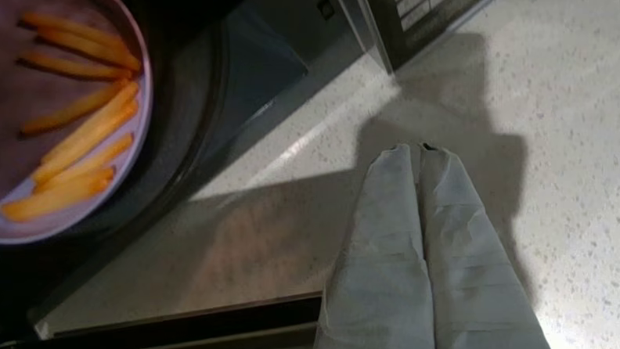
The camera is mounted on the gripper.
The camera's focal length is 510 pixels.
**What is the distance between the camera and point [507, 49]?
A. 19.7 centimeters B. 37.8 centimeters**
B.

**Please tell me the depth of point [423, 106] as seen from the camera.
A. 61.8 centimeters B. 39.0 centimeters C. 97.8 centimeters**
B.

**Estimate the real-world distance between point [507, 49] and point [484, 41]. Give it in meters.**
0.019 meters

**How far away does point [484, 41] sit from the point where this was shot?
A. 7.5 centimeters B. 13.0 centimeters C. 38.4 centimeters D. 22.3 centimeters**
C.

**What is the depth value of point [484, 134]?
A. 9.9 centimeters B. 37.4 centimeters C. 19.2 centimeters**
B.

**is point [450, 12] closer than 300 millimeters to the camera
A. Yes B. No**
B.

